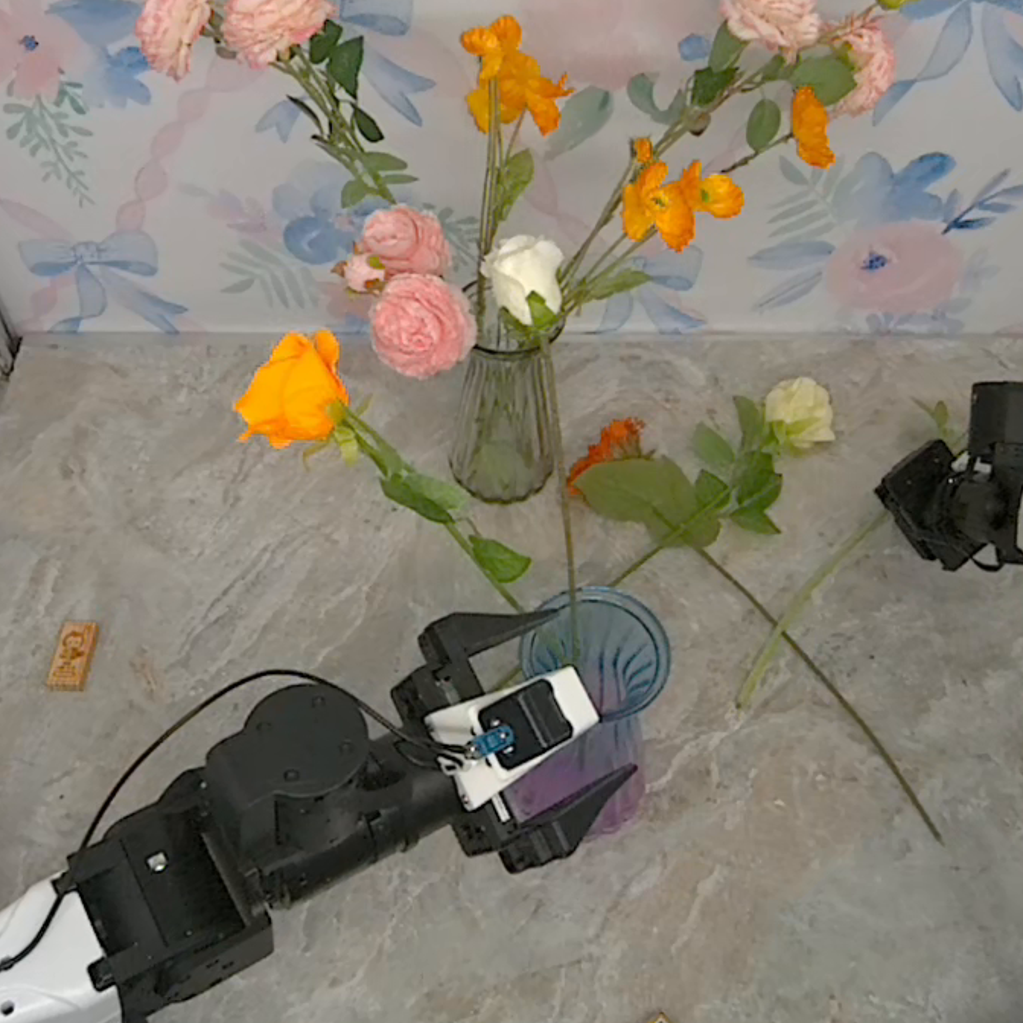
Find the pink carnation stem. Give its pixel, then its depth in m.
(419, 326), 0.776 m
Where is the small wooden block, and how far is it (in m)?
(76, 656), 0.979 m
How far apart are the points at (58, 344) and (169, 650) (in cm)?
42.9
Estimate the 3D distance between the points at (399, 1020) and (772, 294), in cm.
81.0
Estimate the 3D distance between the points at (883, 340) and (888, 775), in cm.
52.4
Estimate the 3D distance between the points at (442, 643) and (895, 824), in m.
0.50
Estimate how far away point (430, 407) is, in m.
1.17
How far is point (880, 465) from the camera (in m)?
1.13
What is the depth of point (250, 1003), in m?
0.82
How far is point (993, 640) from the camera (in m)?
1.01
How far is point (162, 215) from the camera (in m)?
1.14
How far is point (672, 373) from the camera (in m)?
1.22
